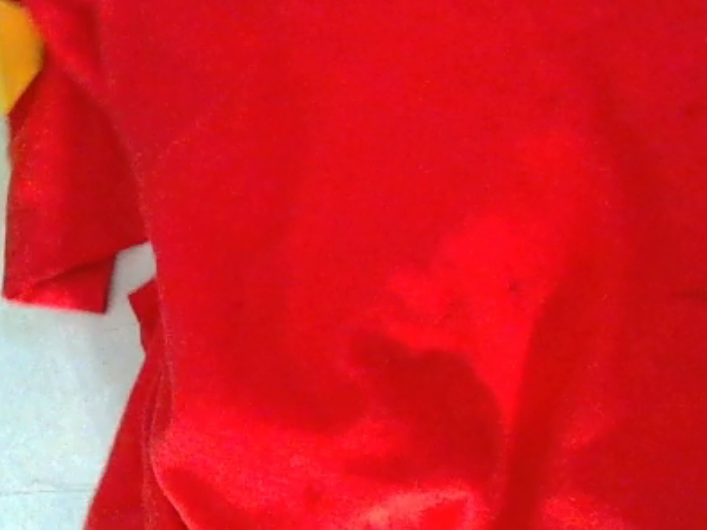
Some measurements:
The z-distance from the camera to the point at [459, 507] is 15.6 centimetres.
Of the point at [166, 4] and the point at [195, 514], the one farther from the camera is the point at [166, 4].
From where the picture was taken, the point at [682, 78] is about 18.2 centimetres away.
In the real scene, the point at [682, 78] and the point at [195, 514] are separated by 15.9 centimetres, point to point.
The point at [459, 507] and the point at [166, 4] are 14.8 centimetres apart.
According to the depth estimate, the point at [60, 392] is 23.1 centimetres from the camera.
